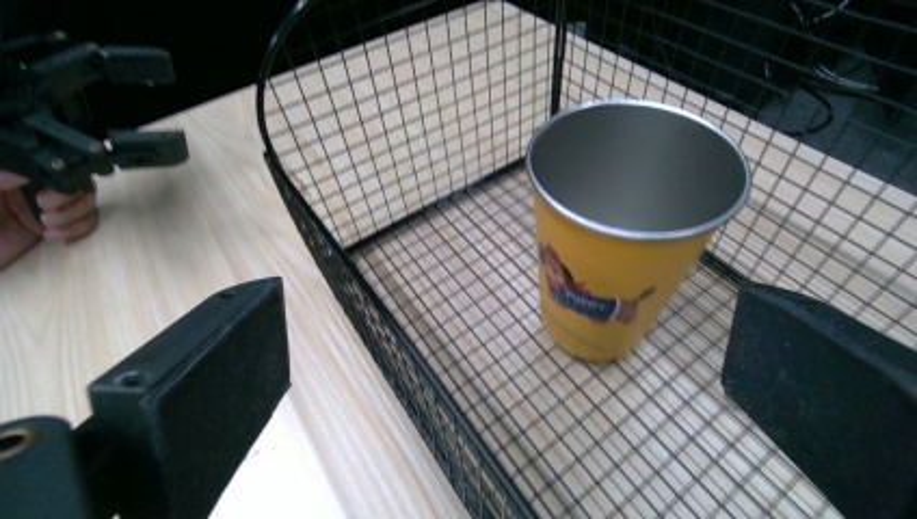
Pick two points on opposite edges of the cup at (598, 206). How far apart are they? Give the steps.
Physical size ≈ 7.9 cm
Edge pixels: (529, 155), (686, 273)
Apparent size = √((686 - 529)² + (273 - 155)²) = 196 px
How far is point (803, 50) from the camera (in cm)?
147.6
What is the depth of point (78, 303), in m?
0.314
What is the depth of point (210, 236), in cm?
34.6
